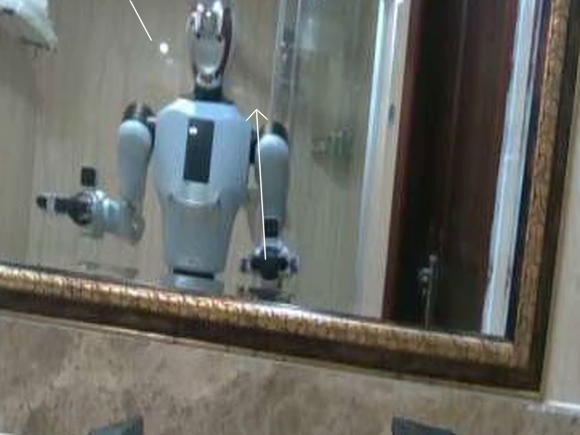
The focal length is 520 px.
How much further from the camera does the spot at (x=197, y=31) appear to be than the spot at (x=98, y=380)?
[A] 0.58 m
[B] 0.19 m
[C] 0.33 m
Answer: [A]
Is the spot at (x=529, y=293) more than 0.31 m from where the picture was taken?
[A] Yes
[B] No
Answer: [A]
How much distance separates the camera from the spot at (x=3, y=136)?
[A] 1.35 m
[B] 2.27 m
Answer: [B]
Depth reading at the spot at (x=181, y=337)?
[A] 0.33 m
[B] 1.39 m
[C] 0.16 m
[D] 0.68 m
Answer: [D]
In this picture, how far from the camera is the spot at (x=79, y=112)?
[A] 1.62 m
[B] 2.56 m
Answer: [B]
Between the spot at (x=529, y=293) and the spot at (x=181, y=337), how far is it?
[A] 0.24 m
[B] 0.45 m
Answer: [B]
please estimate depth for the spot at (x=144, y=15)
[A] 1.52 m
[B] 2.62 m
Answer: [B]
